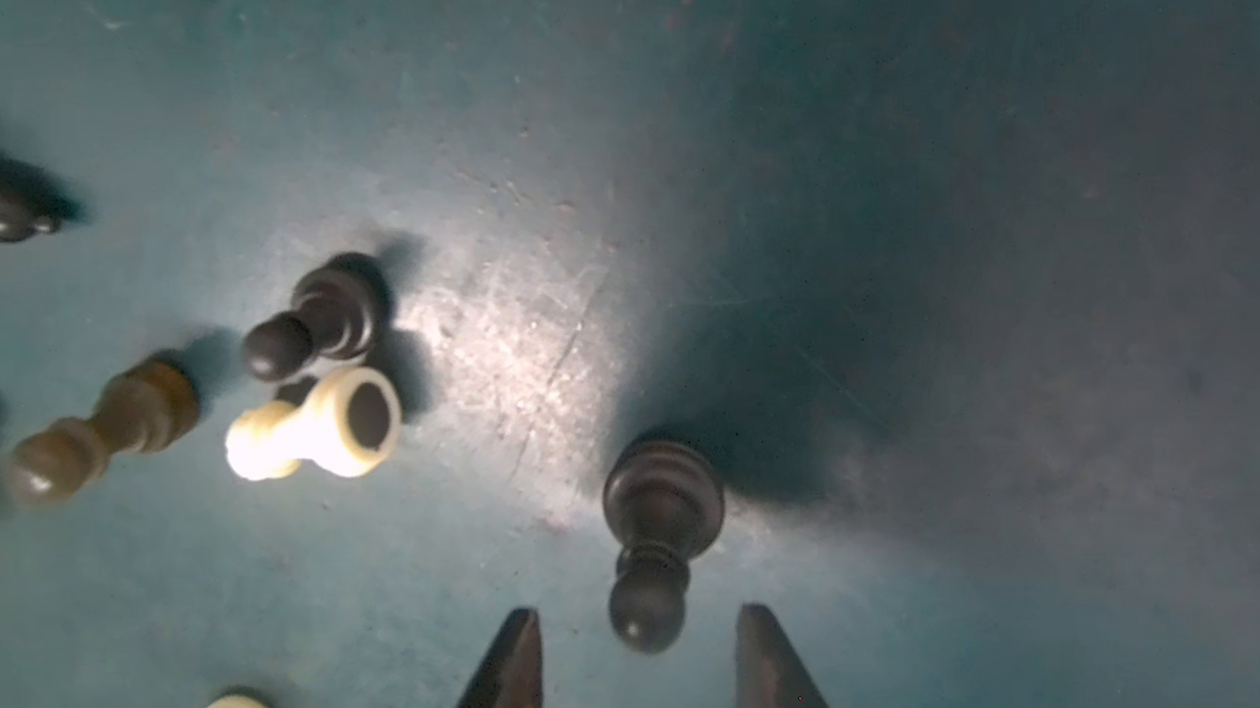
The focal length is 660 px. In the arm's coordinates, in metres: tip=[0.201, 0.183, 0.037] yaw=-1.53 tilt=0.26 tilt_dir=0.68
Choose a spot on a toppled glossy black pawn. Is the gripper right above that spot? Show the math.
Toppled glossy black pawn: pixel (657, 516)
Where the gripper would land: (622, 653)
Error right in the picture ≈ 0.003 m
Error up in the picture ≈ 0.013 m
Picture right, in the arm's axes = (cos(yaw), sin(yaw)) = (cos(-1.53), sin(-1.53)) = (0.041, -0.999)
Picture up, in the arm's axes = (-sin(yaw), cos(yaw)) = (0.999, 0.041)
Move = error right × picture right + error up × picture up = 0.003 × (0.041, -0.999) + 0.013 × (0.999, 0.041) = (0.013, -0.002) m
Target = tip + move = (0.201, 0.183) + (0.013, -0.002) = (0.214, 0.181) m
Distance to move = √(0.013² + (-0.002)²) = 0.013 m
Lined up (within 0.02 m)? 0.013 < 0.02, so yes
